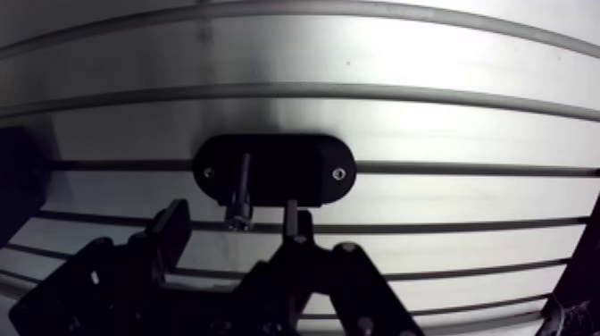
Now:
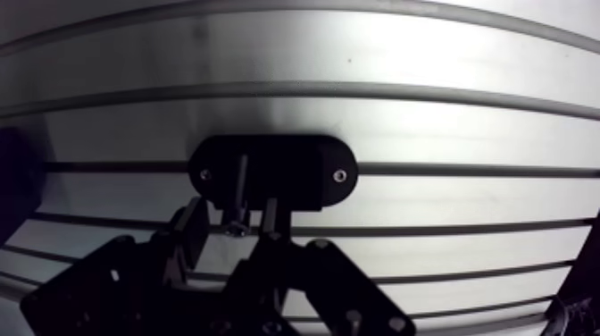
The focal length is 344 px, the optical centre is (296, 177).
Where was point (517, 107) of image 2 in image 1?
[511, 108]
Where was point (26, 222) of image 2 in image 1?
[30, 221]
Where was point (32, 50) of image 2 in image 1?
[39, 51]
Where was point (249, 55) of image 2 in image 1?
[252, 58]
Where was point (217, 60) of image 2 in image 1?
[221, 62]
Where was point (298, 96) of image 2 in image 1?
[299, 97]
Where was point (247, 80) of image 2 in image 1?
[250, 82]
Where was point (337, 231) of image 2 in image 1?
[334, 227]
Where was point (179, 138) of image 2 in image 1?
[184, 138]
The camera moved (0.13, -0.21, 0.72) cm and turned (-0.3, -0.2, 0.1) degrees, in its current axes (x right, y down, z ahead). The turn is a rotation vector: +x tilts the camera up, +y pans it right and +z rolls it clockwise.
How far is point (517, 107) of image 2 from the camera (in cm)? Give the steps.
Match in image 1: (511, 108)
Lens distortion: too large to triangulate
Depth ≈ 18.9 cm
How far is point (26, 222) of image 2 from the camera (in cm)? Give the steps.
Match in image 1: (30, 221)
Lens distortion: too large to triangulate
Depth ≈ 25.2 cm
